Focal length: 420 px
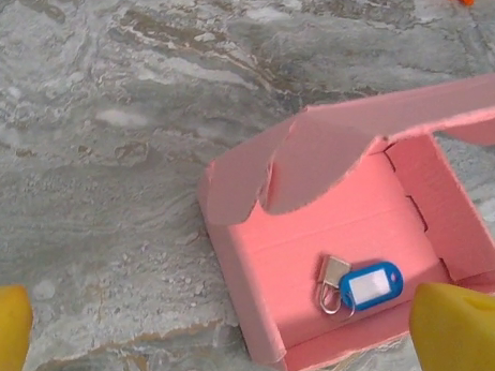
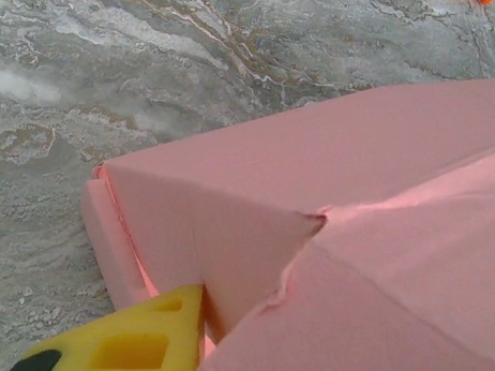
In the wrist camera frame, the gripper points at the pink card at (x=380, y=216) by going up.
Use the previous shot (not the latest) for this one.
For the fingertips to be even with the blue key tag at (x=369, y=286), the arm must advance 0.124 metres.
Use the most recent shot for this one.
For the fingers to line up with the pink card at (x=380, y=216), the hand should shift 0.023 metres right.
